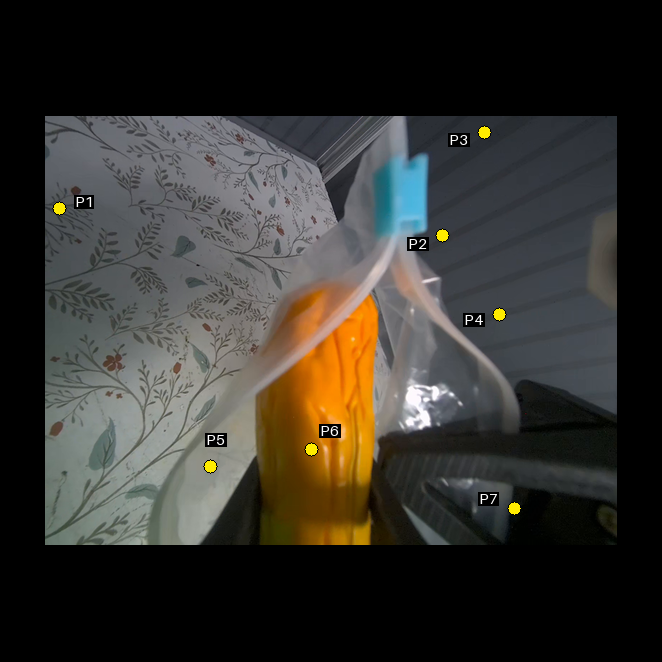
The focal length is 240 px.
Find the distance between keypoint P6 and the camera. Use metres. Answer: About 0.063 metres
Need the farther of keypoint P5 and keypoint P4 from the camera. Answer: Keypoint P4
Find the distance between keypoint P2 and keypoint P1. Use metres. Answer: About 0.579 metres
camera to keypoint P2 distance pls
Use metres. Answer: About 0.527 metres
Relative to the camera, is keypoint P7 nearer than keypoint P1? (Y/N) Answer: Y
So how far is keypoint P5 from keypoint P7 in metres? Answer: About 0.224 metres
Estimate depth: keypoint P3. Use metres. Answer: About 0.461 metres
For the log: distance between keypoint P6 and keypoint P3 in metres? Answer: About 0.608 metres
